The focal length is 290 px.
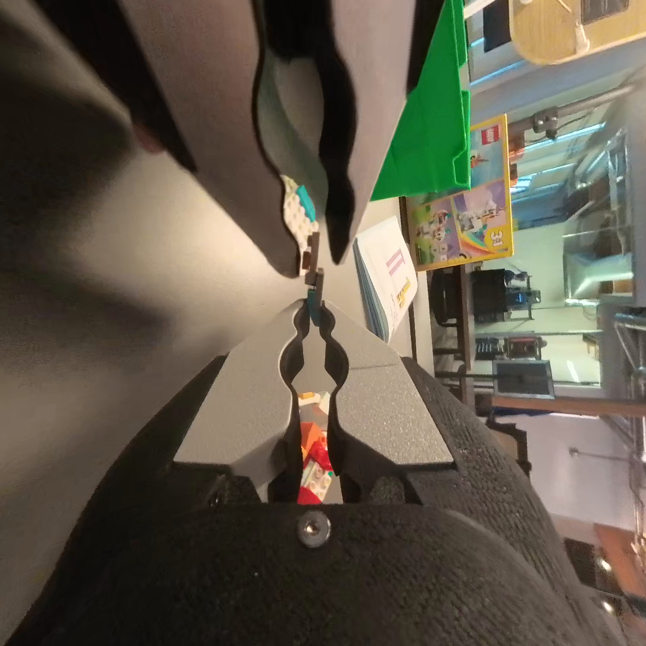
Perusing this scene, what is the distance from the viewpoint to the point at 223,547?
0.05 m

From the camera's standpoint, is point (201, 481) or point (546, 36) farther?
point (546, 36)

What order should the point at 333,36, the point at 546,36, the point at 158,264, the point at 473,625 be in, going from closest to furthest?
1. the point at 473,625
2. the point at 333,36
3. the point at 158,264
4. the point at 546,36

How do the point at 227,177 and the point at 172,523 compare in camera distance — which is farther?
the point at 227,177

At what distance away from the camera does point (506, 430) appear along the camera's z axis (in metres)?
2.28

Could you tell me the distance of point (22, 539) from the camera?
76mm

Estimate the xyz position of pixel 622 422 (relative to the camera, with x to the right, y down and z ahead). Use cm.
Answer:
(464.1, 155.9, 458.6)

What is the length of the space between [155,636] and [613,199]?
264.63 inches

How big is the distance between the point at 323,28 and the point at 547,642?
0.395ft

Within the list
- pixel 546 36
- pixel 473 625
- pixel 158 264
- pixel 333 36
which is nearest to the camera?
pixel 473 625

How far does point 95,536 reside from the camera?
5.1 cm

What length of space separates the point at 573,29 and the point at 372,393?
0.47 metres

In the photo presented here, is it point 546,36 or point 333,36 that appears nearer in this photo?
point 333,36

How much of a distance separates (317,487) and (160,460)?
114 mm

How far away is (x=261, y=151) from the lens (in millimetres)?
82

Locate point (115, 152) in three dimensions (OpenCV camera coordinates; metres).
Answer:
(-0.075, -0.061, 0.103)

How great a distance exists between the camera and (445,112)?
0.670ft

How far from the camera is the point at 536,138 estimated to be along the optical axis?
193.48 inches

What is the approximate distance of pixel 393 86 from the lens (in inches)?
3.34

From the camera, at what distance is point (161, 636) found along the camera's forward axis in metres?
0.04

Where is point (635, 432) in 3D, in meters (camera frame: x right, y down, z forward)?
(4.337, 1.528, 4.115)

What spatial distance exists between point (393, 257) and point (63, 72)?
0.33 m

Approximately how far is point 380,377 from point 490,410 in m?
5.18
